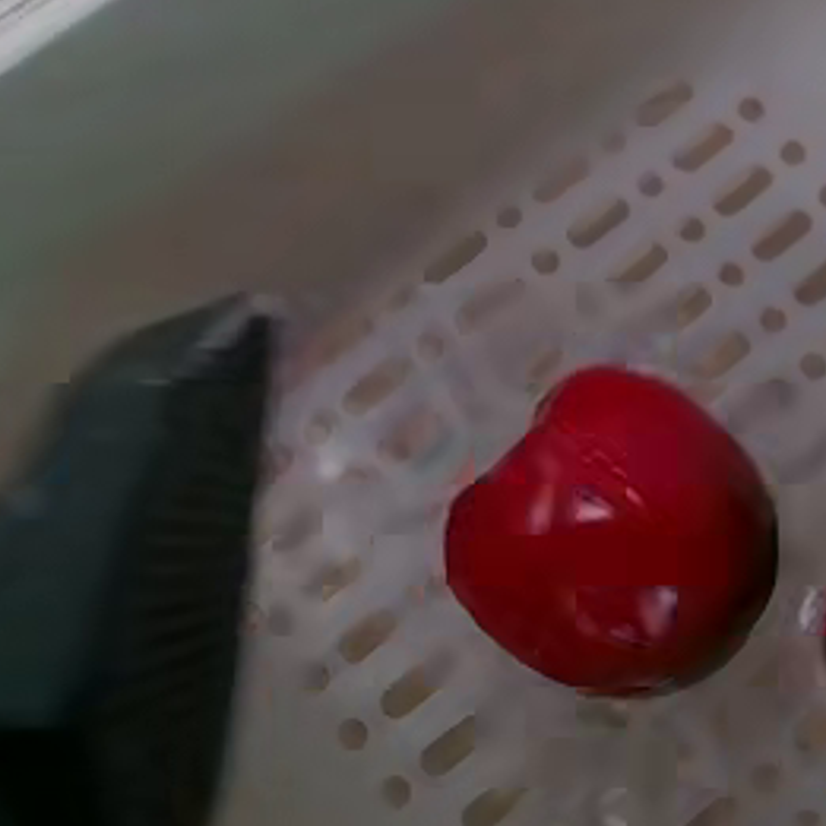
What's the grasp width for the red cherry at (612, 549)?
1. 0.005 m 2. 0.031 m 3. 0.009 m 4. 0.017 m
2
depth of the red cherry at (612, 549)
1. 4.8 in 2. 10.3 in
1
